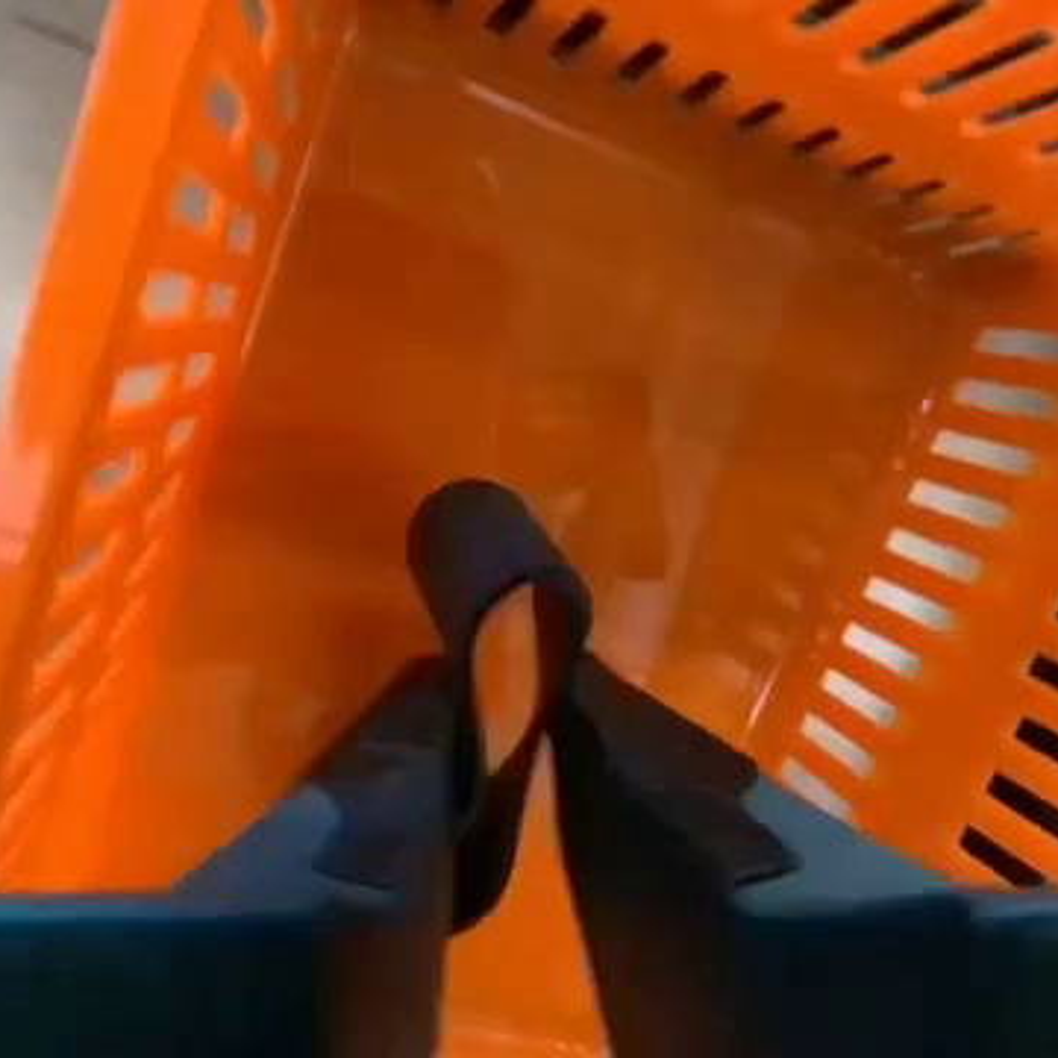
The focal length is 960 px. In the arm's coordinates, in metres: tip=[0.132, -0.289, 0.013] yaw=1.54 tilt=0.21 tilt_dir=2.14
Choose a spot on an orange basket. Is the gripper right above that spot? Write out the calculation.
Orange basket: pixel (839, 280)
Going straight down, the gripper lands at: (481, 639)
Gap right in the image ≈ 0.045 m
Gap up in the image ≈ 0.045 m
Image right, in the arm's axes = (cos(yaw), sin(yaw)) = (cos(1.54), sin(1.54)) = (0.031, 1.000)
Image up, in the arm's axes = (-sin(yaw), cos(yaw)) = (-1.000, 0.031)
Move = gap right × image right + gap up × image up = 0.045 × (0.031, 1.000) + 0.045 × (-1.000, 0.031) = (-0.044, 0.046) m
New position = tip + move = (0.132, -0.289) + (-0.044, 0.046) = (0.088, -0.243) m
Length of the move = √((-0.044)² + 0.046²) = 0.064 m
Lined up (within 0.02 m)? 0.064 ≥ 0.02, so no
